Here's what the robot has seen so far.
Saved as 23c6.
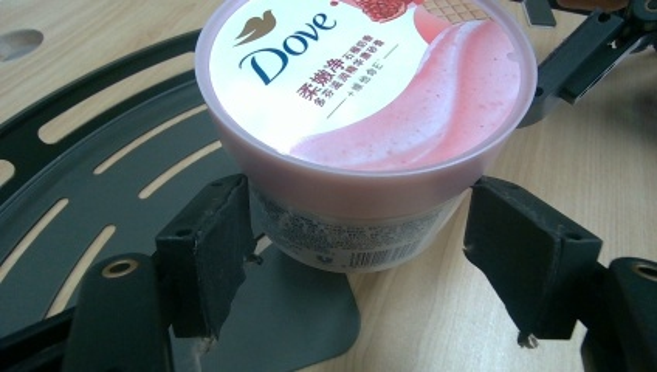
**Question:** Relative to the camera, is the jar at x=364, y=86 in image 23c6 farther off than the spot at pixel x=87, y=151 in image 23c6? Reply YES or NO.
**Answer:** NO.

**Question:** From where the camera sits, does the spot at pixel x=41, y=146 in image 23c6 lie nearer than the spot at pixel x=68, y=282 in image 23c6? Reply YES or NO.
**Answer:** NO.

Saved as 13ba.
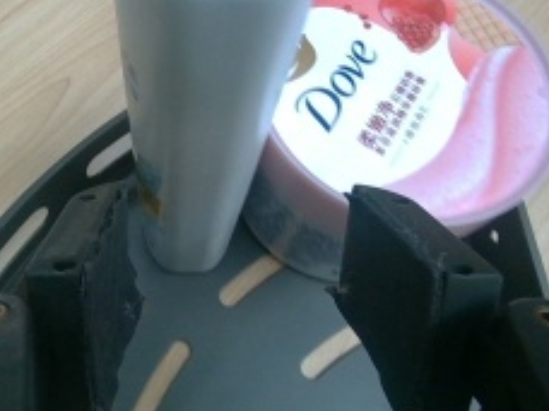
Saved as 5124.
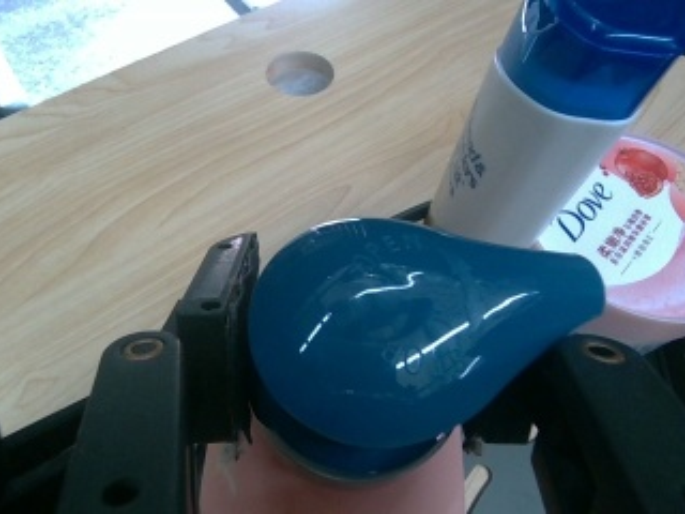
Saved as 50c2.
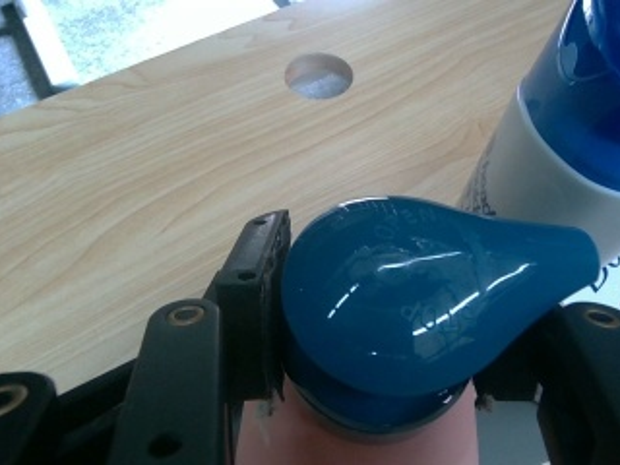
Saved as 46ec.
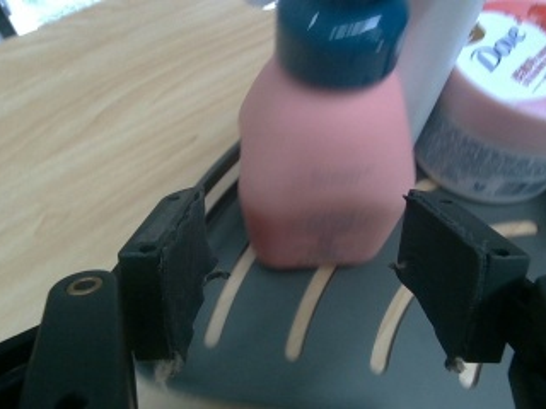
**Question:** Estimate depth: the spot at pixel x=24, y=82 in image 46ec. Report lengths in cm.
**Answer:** Estimated at 28.0 centimetres.

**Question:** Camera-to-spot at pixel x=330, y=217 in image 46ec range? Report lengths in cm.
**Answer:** The depth is 15.7 centimetres.

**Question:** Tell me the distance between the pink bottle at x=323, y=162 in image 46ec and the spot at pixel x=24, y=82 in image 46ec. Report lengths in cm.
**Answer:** About 26.4 centimetres apart.

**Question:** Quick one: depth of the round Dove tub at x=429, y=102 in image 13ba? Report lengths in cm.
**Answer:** I'd estimate 16.6 centimetres.

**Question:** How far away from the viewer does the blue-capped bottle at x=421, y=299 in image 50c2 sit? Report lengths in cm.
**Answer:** Around 7.0 centimetres.

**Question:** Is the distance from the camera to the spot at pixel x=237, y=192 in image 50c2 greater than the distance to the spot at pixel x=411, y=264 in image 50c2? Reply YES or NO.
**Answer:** YES.

